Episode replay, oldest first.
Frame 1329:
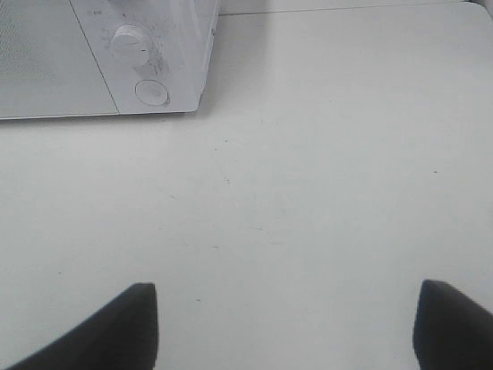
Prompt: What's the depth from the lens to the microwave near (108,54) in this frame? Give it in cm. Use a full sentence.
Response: The range from the camera to the microwave near (108,54) is 46.2 cm.

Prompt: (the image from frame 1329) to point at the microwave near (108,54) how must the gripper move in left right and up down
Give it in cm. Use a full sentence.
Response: The gripper is lined up with the microwave near (108,54) once it moves 17.4 cm to the left and 4.4 cm up.

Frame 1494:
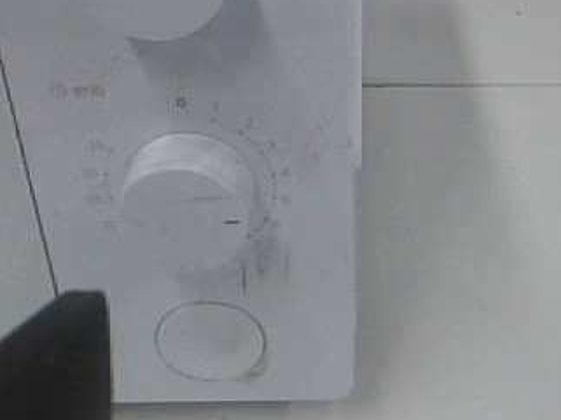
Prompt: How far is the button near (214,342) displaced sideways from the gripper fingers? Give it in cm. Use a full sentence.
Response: Taken left-right from the claw, the button near (214,342) is located 4.6 cm to the left.

